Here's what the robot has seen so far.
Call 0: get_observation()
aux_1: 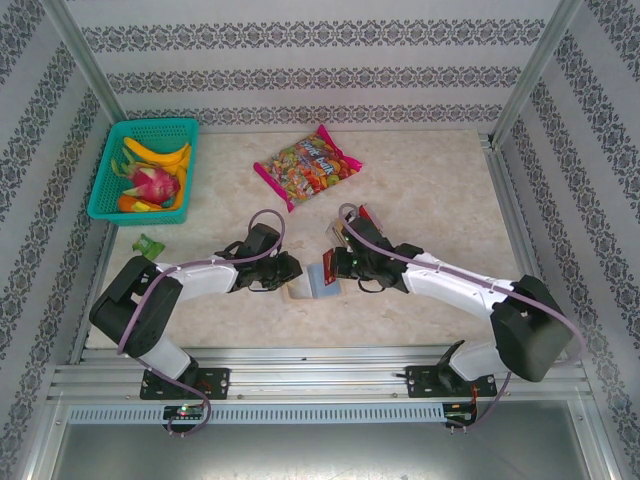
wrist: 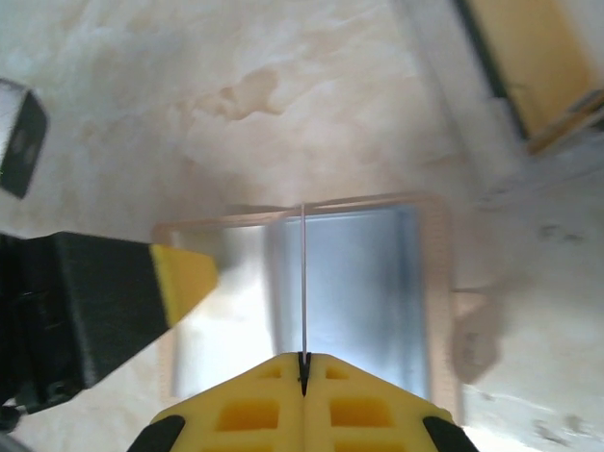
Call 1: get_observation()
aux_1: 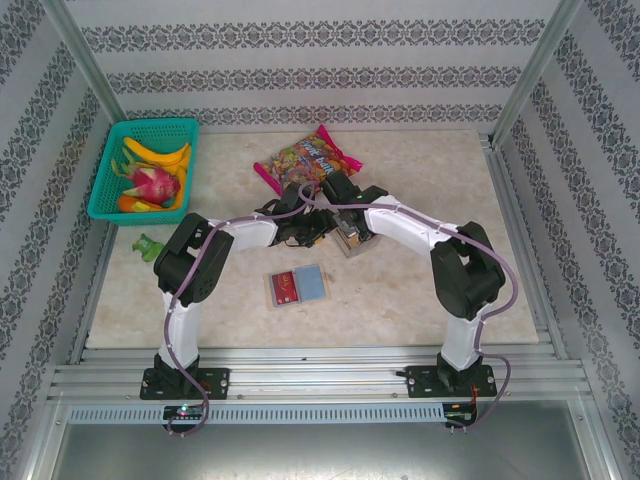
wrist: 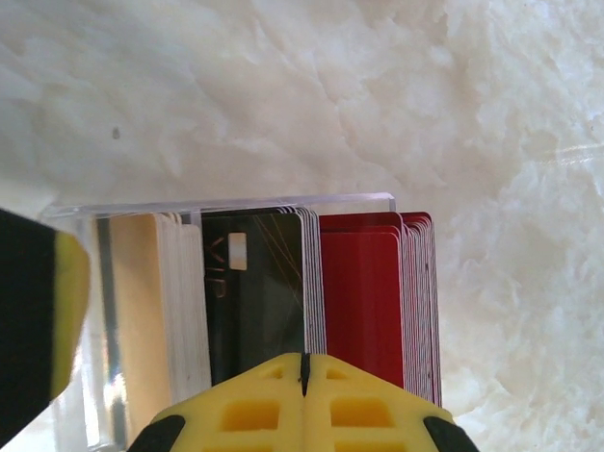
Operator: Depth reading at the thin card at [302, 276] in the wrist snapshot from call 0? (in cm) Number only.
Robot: 18.5
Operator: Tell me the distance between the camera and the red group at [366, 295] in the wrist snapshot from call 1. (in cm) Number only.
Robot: 11.6
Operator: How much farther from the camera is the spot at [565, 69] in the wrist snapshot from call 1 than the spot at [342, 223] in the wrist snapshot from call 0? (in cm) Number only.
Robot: 9.2
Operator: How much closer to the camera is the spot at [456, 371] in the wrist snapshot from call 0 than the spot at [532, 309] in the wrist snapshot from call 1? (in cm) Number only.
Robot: 10.4
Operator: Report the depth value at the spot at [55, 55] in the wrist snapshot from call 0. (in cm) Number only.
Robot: 30.6
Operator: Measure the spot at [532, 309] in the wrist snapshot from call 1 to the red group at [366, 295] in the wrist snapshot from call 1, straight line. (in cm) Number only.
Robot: 20.5
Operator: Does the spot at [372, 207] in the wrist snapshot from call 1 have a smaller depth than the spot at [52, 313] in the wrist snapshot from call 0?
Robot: No.
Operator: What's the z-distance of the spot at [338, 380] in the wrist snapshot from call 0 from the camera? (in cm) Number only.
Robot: 7.5
